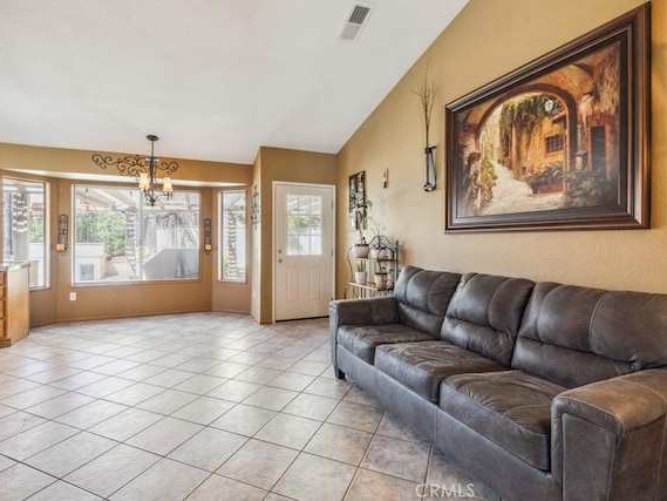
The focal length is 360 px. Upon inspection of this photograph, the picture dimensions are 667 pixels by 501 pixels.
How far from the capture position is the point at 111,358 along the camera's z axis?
11.8 ft

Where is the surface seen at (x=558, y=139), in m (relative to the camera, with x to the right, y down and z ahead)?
(1.43, -0.71, 2.31)

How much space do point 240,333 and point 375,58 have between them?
3585 millimetres

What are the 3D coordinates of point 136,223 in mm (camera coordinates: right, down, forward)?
(-3206, -439, 5690)

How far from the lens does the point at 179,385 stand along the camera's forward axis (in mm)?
2927

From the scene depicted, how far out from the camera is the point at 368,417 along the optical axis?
2442mm

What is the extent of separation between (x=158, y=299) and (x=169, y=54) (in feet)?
12.7

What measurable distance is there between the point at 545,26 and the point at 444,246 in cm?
177

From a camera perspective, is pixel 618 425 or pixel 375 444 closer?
pixel 618 425

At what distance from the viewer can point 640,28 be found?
6.21 feet

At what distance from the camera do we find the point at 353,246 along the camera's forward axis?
4932 millimetres

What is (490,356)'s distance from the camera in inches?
89.5

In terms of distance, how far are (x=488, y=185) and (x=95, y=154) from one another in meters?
5.11

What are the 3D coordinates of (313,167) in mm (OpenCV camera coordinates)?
(-307, -1255, 5356)

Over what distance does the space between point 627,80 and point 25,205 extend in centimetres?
661

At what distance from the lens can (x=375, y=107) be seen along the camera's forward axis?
446 centimetres

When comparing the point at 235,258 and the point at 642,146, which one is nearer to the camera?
the point at 642,146

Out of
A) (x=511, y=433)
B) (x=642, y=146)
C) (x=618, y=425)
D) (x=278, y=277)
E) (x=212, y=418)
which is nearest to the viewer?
(x=618, y=425)

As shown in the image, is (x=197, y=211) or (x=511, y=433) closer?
(x=511, y=433)

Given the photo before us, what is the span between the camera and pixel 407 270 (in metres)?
3.40

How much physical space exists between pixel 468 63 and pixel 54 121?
15.0 ft

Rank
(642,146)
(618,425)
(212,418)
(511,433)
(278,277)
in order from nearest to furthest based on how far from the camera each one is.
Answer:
(618,425)
(511,433)
(642,146)
(212,418)
(278,277)

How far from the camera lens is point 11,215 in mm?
4725
